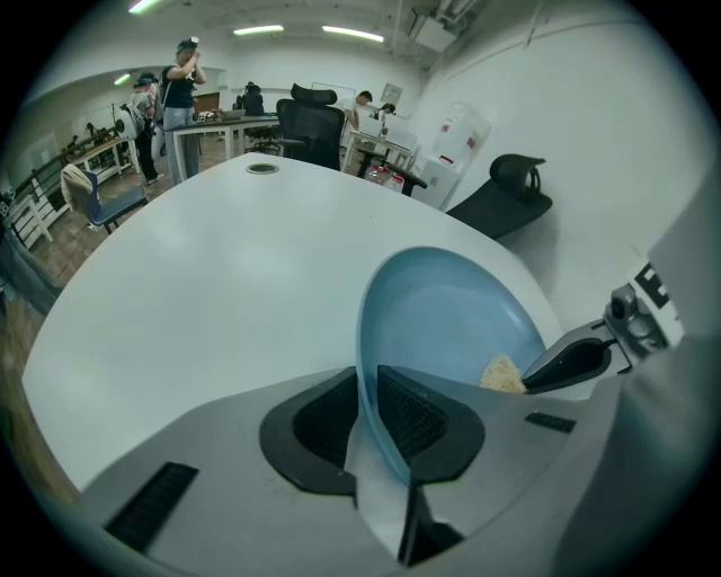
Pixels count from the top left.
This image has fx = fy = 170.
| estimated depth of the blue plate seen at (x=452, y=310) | 16.7cm. |
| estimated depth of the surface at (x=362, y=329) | 12.1cm. |
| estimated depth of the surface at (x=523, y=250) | 53.3cm. |
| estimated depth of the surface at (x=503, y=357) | 15.0cm. |
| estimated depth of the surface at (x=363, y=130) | 200.6cm. |
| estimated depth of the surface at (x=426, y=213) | 36.5cm. |
